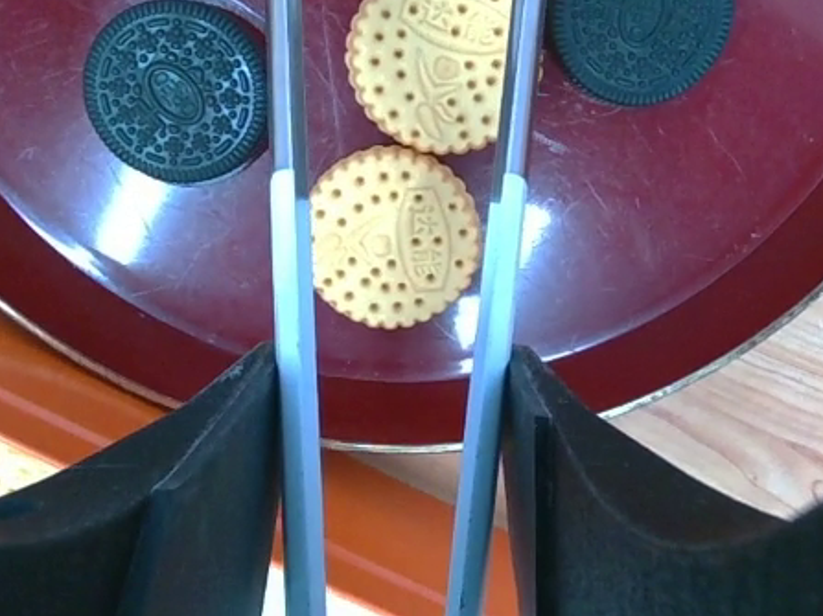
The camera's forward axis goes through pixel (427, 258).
**If the gripper's fingertips are the origin and the axes are the camera's (x right, y down, z forward), what are the golden cookie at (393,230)'s coordinates in millimetres?**
(-3, -27, 58)

